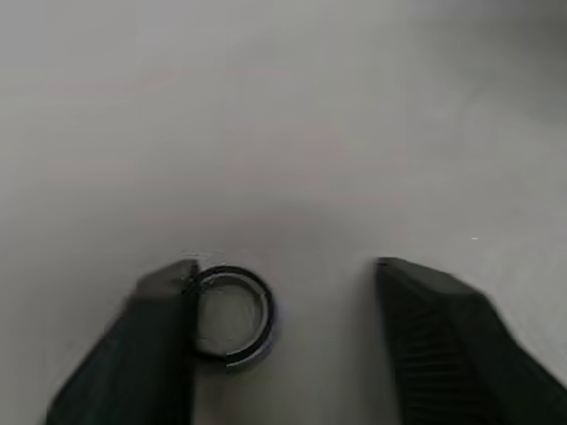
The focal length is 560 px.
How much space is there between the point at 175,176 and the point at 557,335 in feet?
0.252

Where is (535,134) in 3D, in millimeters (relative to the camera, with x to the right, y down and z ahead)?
(50, -16, 116)

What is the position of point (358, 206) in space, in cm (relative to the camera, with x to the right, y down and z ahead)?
(1.4, -0.1, 11.0)

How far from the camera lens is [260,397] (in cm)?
9.4

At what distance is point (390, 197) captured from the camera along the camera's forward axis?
0.111 meters

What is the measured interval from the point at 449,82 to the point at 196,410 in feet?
0.281

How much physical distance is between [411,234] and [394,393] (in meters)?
0.030

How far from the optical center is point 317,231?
0.108m

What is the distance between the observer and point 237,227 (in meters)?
0.110

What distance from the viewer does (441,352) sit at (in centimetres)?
7.9

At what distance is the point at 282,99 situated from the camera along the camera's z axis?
0.125 meters

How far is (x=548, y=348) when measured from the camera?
95 millimetres

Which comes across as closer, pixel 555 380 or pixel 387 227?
pixel 555 380

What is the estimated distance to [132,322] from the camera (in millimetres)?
72

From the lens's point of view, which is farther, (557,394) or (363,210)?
(363,210)

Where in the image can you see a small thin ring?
[235,314]

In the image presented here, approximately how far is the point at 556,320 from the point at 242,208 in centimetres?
5.9
